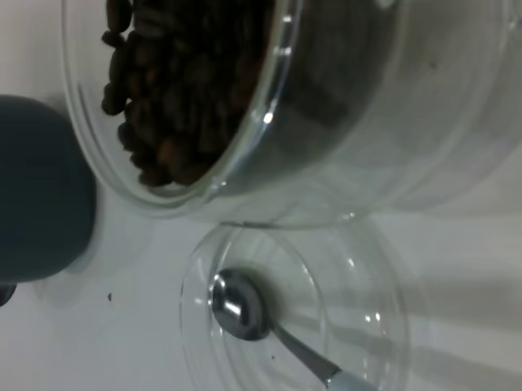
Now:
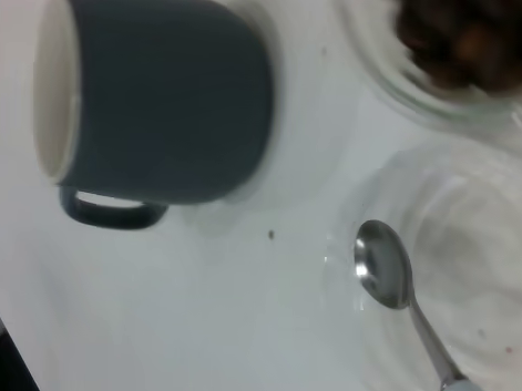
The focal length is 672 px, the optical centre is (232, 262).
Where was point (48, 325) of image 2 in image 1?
out of view
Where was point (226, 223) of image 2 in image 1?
[73, 291]
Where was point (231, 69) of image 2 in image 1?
[47, 157]
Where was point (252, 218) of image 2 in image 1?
[93, 285]
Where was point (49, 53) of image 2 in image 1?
out of view
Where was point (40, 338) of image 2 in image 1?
out of view
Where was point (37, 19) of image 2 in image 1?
out of view
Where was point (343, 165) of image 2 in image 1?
[156, 230]
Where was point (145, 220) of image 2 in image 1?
out of view
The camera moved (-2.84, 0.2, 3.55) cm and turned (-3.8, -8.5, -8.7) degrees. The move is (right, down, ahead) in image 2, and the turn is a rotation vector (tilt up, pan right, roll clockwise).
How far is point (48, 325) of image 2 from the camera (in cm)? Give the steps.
Match in image 1: out of view, so can't triangulate
Depth ~ 66.0 cm
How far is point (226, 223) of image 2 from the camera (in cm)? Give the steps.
Match in image 1: (73, 291)
Lens distortion: small
Corrected for the turn = (73, 291) rotated by (3.8, 8.5, 8.7) degrees = (176, 230)
Disparity in x = 176 - 226 = -50 px
Pixels from centre = 176 - 232 = -56 px
Depth = (focal length * move right - pixels from centre * move ahead) / disparity = (672 * (-2.84) - (-56) * 3.55) / (-50) = (-1908.48 - (-198.8)) / (-50) = -1709.68 / (-50) = 34.2 cm
